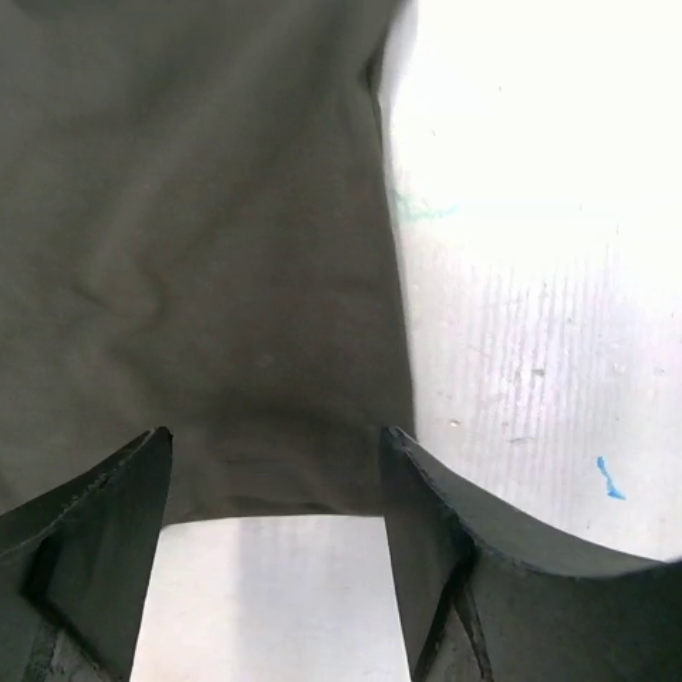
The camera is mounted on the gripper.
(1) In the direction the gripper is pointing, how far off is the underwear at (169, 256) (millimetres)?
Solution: about 70 mm
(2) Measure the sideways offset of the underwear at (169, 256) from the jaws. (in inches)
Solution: left: 1.5 in
